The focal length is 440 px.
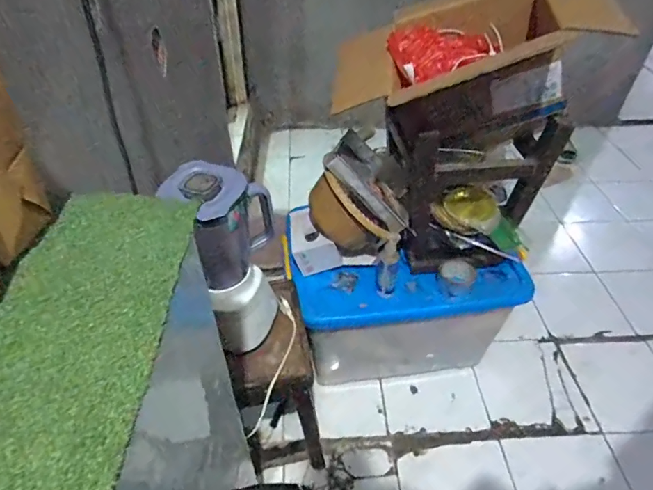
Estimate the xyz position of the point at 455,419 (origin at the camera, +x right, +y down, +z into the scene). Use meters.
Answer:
(0.393, 0.529, 1.342)

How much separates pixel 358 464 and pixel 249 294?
660mm

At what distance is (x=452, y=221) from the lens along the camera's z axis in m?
1.08

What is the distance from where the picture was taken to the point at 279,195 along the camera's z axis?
214.3cm

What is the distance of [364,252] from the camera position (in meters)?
1.20

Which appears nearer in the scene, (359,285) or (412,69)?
(412,69)

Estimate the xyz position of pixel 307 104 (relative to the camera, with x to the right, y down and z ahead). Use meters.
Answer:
(-0.116, -0.832, 2.624)

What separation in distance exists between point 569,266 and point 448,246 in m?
0.99

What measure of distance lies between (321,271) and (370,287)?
13.6cm

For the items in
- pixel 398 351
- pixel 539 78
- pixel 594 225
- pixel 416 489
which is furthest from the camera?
pixel 594 225

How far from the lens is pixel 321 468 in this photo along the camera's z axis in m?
1.23

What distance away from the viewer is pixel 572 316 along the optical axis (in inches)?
74.06

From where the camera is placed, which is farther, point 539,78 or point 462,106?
point 462,106

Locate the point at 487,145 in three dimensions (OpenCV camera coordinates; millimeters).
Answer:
(376, -232, 1034)

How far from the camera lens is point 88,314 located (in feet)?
1.10

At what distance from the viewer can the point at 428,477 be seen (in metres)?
1.20

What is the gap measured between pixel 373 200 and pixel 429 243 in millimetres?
211

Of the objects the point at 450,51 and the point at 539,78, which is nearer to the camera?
the point at 539,78

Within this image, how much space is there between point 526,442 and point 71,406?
1300 millimetres

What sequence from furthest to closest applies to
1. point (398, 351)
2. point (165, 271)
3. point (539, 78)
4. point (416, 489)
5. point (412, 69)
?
point (398, 351) → point (416, 489) → point (412, 69) → point (539, 78) → point (165, 271)

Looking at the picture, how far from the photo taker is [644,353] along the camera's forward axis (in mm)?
1469

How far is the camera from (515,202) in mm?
1130

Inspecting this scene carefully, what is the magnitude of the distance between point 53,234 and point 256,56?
7.743 feet
